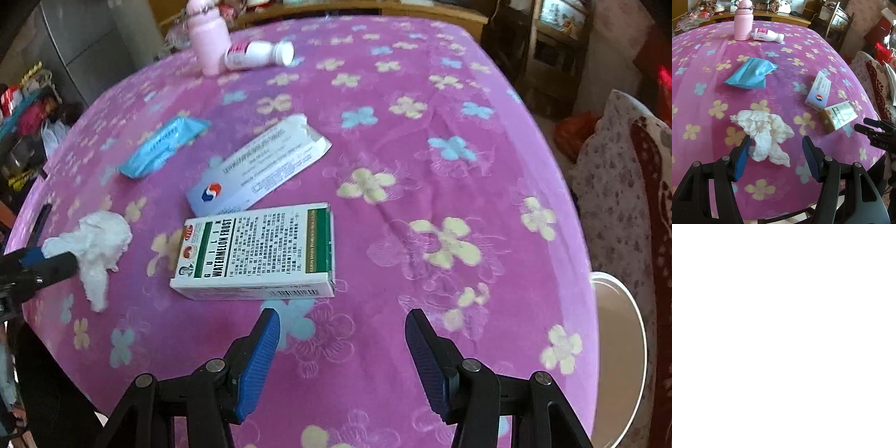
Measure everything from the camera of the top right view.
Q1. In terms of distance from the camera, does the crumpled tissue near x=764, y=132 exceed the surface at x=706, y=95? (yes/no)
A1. No

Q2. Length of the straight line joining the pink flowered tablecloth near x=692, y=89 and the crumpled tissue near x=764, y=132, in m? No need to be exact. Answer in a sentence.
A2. The distance from the pink flowered tablecloth near x=692, y=89 to the crumpled tissue near x=764, y=132 is 0.20 m.

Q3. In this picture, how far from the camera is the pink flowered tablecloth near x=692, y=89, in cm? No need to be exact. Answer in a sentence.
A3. The range from the camera to the pink flowered tablecloth near x=692, y=89 is 17 cm.

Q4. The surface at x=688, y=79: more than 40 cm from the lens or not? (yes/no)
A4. No

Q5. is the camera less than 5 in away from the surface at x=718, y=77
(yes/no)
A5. No

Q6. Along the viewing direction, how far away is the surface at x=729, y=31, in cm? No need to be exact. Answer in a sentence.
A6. The surface at x=729, y=31 lies at roughly 34 cm from the camera.

